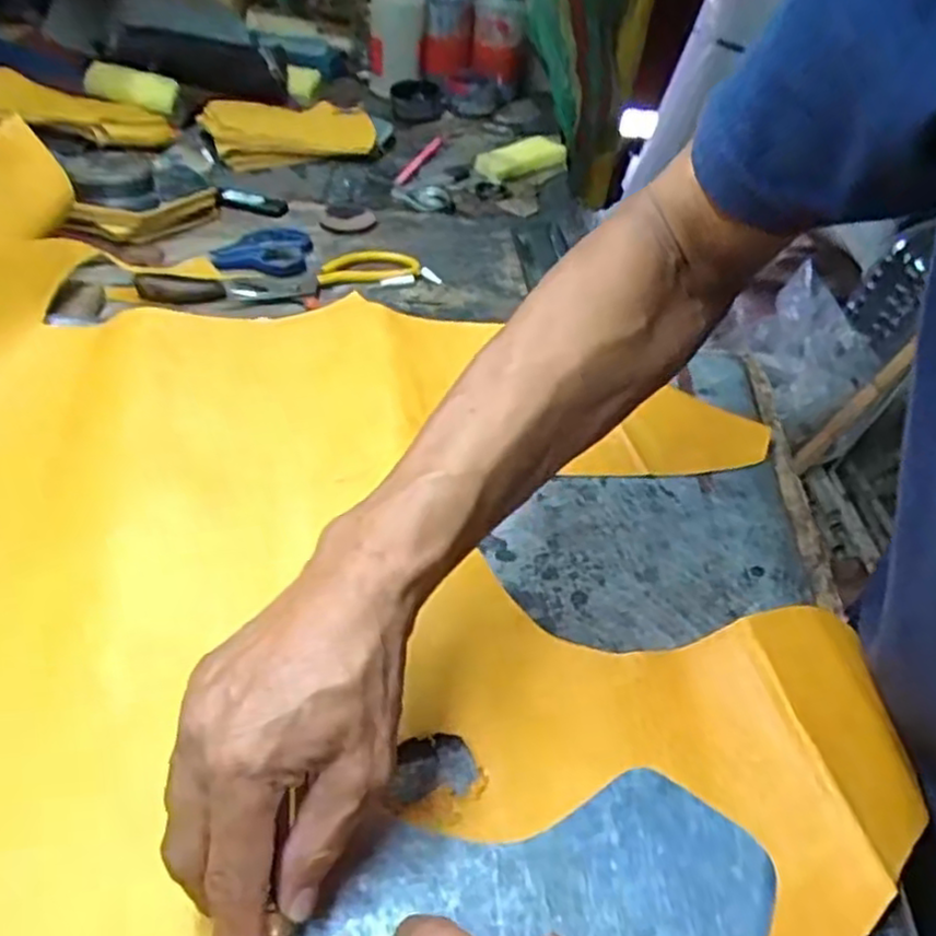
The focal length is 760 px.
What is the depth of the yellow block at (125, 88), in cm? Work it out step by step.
Opposite edges: (84, 74), (177, 98)
Real size ~ 11.5 cm
Size in the image = sqrt((177 - 84)**2 + (98 - 74)**2) = 96 px
Depth = focal length * real size / size in the image = 760 * 11.5 / 96 = 91.0 cm
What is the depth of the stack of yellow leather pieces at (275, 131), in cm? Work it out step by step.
Opposite edges: (200, 127), (375, 127)
Real size ~ 21.6 cm
Size in the image = 375 - 200 = 175 px
Depth = focal length * real size / size in the image = 760 * 21.6 / 175 = 93.8 cm
